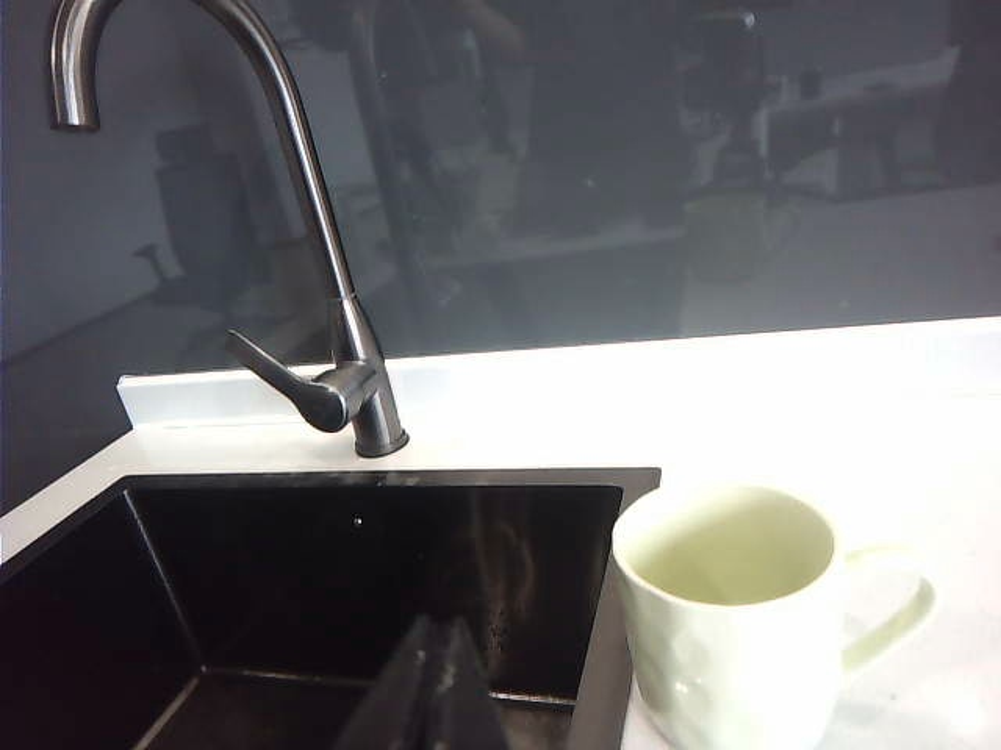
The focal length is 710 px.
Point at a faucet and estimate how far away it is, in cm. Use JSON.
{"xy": [352, 391], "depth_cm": 56.4}
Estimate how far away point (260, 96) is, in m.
0.613
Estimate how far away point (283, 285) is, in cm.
68.4
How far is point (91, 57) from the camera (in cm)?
38.3
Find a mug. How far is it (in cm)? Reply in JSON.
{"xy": [731, 571], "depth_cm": 32.1}
